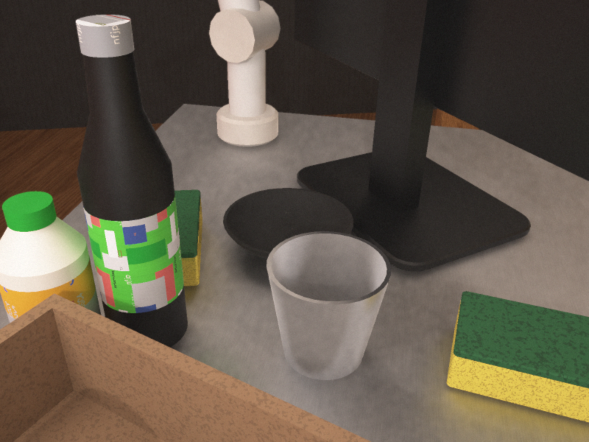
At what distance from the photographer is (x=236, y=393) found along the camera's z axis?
0.296 metres

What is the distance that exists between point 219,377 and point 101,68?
0.607ft

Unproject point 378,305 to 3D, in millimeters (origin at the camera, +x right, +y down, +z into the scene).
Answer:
(56, 56, 380)

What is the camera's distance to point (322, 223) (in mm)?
571

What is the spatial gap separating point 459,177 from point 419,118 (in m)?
0.148

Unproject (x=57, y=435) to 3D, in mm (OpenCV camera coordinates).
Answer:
(-148, 133, 358)

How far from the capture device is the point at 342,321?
1.197 ft

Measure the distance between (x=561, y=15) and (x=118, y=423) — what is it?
40.7 centimetres

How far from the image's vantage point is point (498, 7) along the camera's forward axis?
45.0 cm

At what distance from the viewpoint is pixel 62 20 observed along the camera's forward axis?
257.3cm

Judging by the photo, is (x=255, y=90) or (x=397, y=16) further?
(x=255, y=90)

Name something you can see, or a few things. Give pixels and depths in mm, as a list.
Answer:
- cup [327,276]: 435 mm
- monitor [464,76]: 498 mm
- bowl [283,217]: 583 mm
- bottle [128,190]: 353 mm

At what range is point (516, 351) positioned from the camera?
1.256 feet

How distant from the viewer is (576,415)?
0.376 m

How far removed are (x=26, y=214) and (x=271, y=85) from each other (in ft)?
8.668

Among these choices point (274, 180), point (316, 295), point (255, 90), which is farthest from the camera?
point (255, 90)

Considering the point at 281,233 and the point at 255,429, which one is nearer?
the point at 255,429

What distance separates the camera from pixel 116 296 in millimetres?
396
